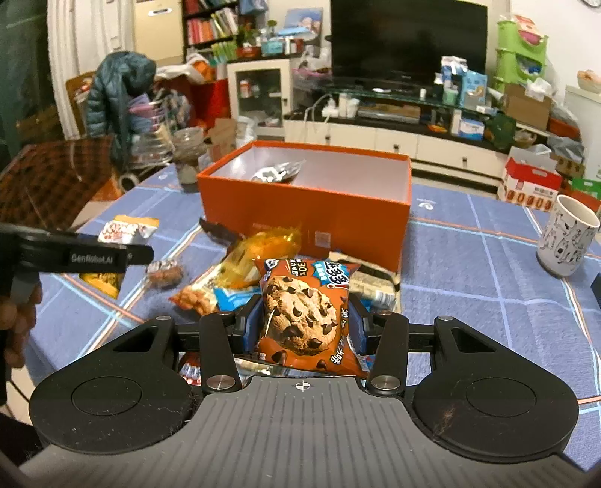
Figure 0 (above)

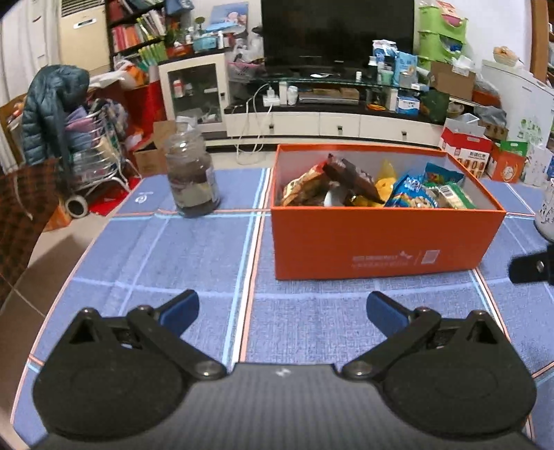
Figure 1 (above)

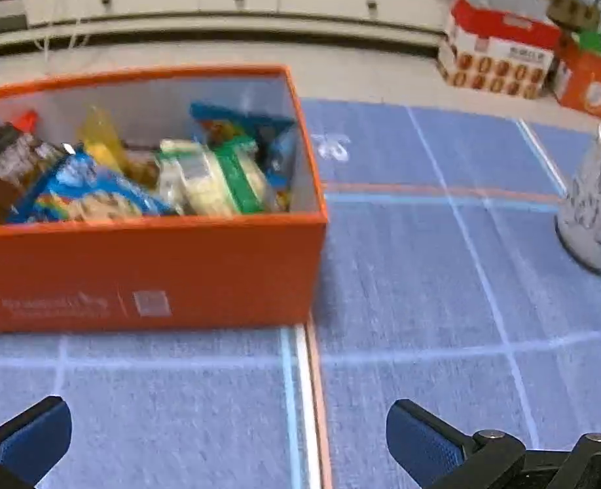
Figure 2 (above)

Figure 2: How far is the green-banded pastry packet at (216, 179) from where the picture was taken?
0.3 meters.
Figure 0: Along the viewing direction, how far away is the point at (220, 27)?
1.7 meters.
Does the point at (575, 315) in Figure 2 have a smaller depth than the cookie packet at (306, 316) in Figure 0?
No.
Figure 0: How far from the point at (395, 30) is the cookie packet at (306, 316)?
1.9 meters.
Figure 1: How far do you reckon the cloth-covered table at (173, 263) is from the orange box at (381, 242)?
0.3 meters.
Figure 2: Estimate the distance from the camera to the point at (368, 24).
1.5 meters.
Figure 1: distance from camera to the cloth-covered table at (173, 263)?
0.3 meters.
